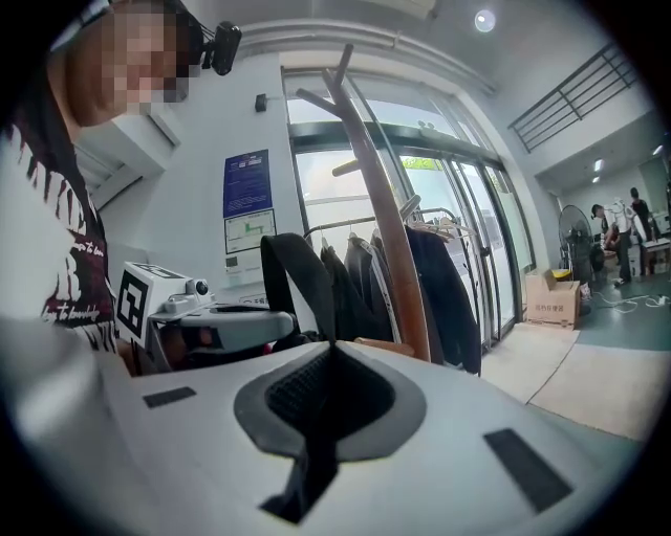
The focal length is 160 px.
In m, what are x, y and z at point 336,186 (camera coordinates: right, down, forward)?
(0.007, -0.689, 1.281)

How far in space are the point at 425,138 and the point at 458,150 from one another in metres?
0.617

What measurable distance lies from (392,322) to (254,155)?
3.998ft

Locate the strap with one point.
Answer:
(296, 282)

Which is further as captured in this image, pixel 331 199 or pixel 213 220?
pixel 331 199

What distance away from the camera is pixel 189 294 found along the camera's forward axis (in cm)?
14.2

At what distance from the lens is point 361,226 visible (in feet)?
2.892

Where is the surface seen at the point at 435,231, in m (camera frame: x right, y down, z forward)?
(0.471, -0.163, 0.662)

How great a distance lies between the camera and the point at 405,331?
7.17 inches

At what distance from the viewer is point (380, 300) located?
22.58 inches

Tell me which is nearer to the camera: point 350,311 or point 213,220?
point 350,311

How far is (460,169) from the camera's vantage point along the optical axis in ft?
4.809

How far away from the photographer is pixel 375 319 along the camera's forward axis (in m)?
0.537

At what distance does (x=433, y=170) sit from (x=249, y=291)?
2124 millimetres

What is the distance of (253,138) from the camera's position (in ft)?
2.785

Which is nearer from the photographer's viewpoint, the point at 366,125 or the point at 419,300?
the point at 419,300

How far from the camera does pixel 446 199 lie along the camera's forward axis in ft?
4.724

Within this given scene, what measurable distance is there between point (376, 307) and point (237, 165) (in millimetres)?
1137
